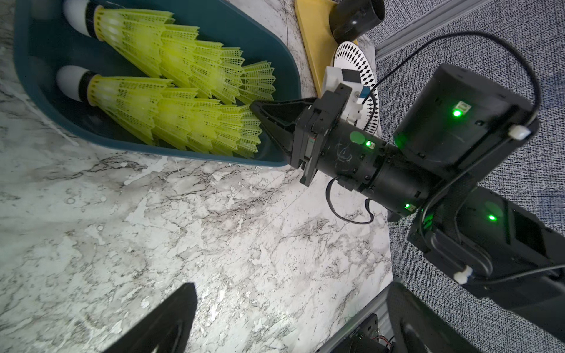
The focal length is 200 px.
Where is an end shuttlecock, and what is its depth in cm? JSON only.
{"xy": [73, 76], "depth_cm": 15.9}
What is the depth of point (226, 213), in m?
0.26
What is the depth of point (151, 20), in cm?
18.1
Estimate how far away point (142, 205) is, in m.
0.20
